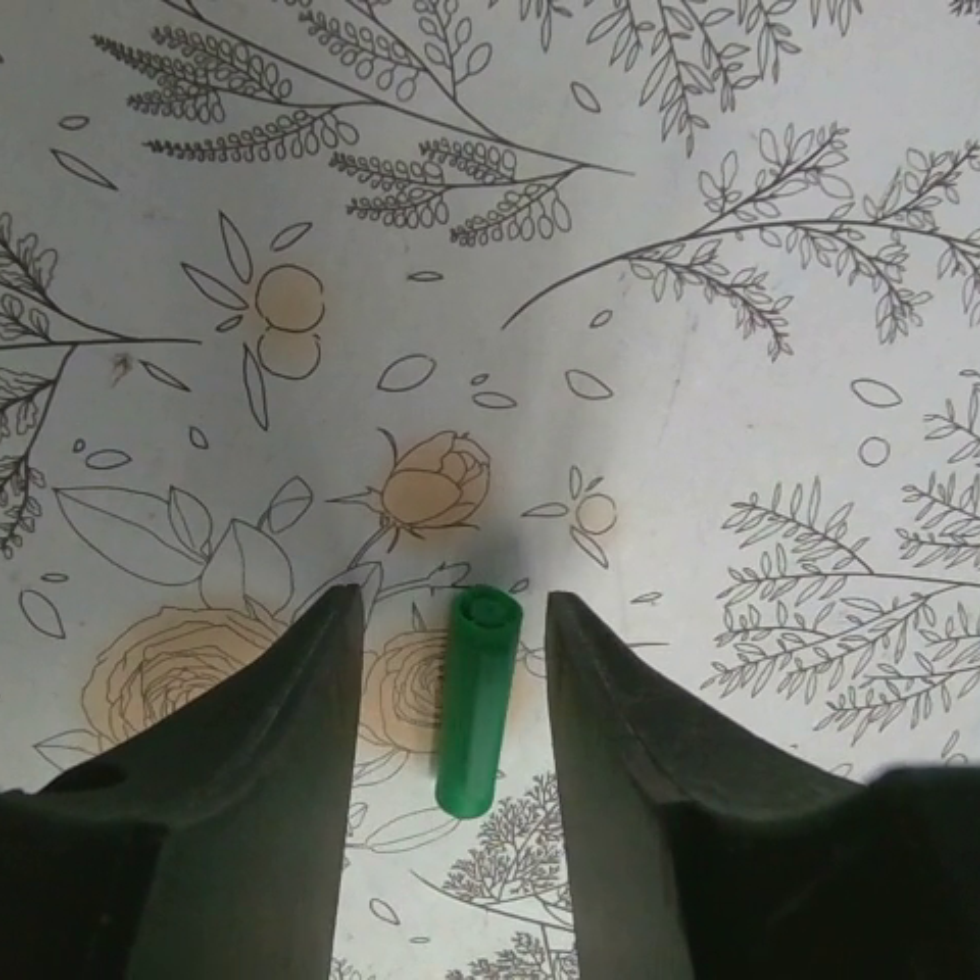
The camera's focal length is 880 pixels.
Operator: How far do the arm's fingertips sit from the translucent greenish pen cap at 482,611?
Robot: around 0.2 inches
